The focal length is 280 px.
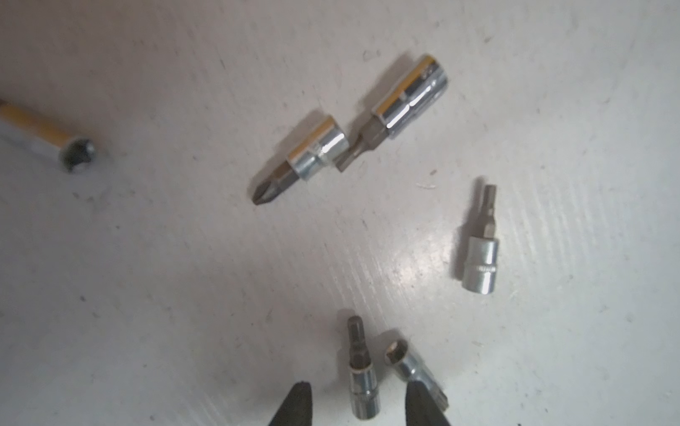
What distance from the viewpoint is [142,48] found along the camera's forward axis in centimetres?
7.9

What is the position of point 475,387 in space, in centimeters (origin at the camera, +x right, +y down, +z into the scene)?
(5.4, 6.5, 11.2)

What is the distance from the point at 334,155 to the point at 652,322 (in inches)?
5.75

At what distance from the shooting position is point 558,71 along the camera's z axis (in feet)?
0.310

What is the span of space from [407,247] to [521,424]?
0.092 metres

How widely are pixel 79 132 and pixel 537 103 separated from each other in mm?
142

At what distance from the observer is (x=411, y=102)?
0.085 meters

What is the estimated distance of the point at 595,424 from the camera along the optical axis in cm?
12.4

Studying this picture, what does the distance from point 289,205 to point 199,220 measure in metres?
0.029

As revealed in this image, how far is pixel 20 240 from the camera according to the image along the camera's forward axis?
0.084 meters

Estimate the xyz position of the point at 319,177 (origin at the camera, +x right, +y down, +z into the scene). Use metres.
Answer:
(-0.006, -0.011, 0.091)

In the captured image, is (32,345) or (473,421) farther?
(473,421)

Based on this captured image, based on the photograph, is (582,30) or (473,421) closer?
(582,30)

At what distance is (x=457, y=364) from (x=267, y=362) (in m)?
0.072

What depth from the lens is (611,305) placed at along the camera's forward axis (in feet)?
0.372

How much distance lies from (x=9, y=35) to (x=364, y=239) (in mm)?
112

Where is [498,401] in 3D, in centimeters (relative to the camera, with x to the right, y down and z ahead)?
(6.5, 7.2, 11.5)

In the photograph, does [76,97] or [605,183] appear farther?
[605,183]

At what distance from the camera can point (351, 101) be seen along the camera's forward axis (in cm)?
8.8

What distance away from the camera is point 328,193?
3.64 inches

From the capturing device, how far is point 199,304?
0.094 metres
